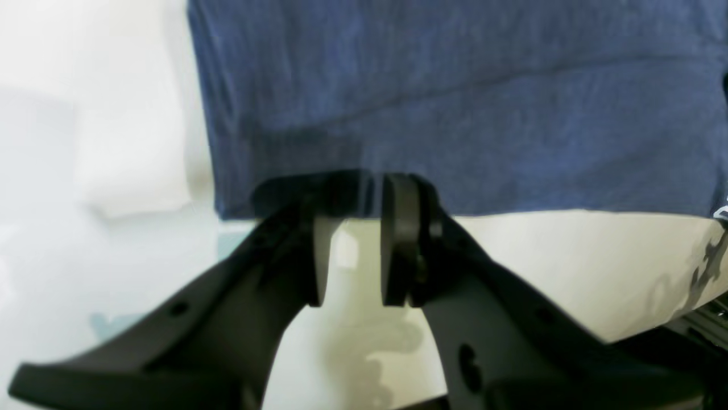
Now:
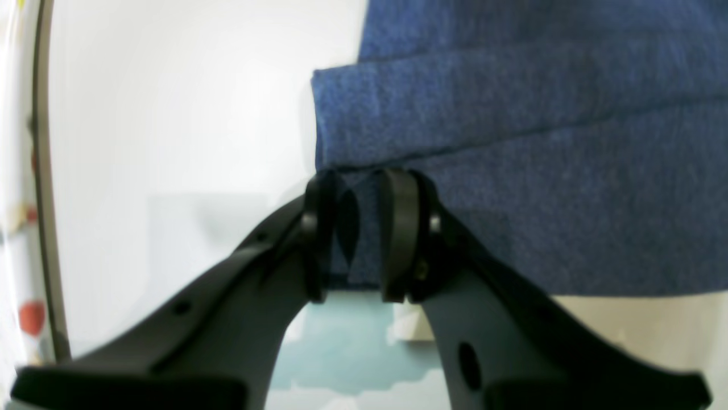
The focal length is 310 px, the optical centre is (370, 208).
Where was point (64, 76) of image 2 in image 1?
out of view
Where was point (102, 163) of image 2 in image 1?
out of view
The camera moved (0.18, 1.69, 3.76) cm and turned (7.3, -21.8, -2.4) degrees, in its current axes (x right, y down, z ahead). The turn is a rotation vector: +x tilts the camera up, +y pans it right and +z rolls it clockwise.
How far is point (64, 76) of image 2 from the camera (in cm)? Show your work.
In image 1: out of view, so can't triangulate
Depth: about 11.2 cm
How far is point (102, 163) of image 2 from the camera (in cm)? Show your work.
In image 1: out of view, so can't triangulate
Depth: about 12.0 cm
